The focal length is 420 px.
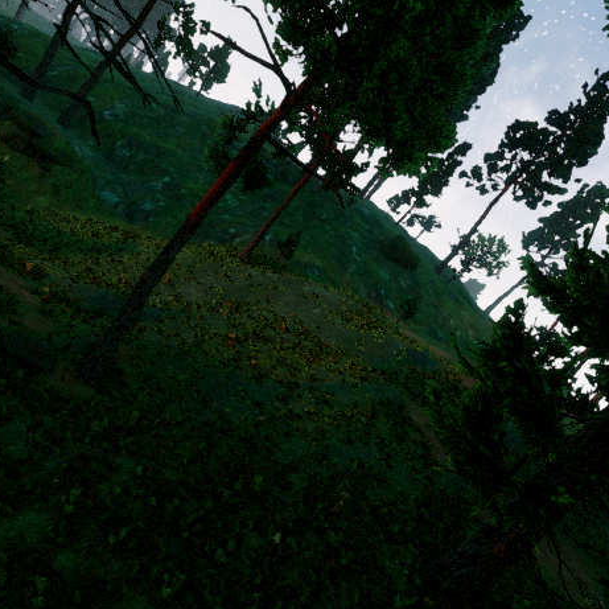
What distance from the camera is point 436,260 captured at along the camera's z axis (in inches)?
2960

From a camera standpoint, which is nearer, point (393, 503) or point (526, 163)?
point (393, 503)

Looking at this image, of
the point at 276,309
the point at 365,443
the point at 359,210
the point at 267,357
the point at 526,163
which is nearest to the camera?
the point at 365,443

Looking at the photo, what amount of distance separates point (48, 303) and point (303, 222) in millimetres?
36378

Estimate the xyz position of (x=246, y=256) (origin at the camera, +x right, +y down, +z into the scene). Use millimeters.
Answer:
(-5080, -3952, 35864)

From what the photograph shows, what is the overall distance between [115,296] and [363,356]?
14.8 m

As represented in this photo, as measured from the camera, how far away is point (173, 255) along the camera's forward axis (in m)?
13.9

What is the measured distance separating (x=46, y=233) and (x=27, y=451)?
26.1m

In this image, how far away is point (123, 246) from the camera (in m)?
32.1

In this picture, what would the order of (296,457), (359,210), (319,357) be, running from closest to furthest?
(296,457), (319,357), (359,210)

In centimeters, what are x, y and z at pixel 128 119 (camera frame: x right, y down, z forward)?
(-2171, -2257, 5109)

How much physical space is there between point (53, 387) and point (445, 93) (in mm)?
14784

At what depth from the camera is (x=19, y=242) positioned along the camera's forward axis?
27336mm

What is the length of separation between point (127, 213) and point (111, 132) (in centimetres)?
1505

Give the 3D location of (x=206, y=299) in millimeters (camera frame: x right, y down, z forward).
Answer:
(-6545, -290, 27446)

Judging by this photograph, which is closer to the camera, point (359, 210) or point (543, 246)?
point (359, 210)

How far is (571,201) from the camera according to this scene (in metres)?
85.5

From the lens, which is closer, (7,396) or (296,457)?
(7,396)

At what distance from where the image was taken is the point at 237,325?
22.5 meters

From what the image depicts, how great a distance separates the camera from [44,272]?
2219 cm

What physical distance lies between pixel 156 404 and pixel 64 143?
104ft

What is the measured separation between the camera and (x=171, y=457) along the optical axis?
11.8 m

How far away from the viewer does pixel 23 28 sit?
183ft
